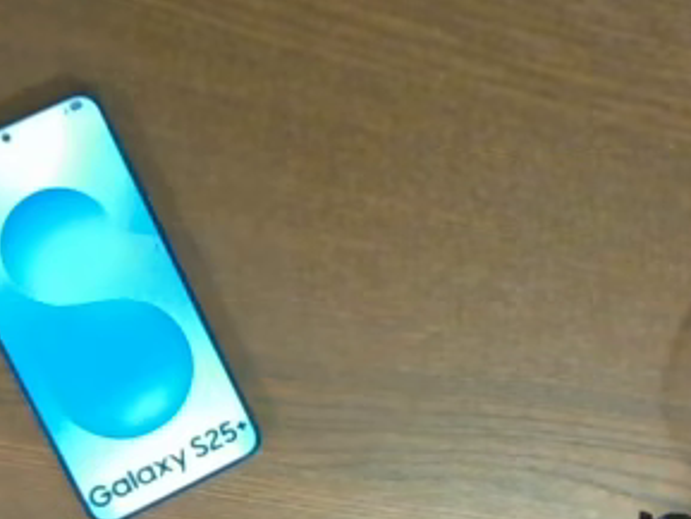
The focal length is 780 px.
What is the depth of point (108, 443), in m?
0.31
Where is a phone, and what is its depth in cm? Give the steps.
Location: (34, 197)
Opposite edges: (0, 130), (180, 489)
Span in pixels = sqrt((180 - 0)^2 + (489 - 130)^2) = 402 px
Real span: about 16.0 cm
Depth = focal length * real span / span in pixels = 780 * 16.0 / 402 = 31.0 cm
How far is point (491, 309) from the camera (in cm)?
34.7
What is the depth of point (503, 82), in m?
0.34
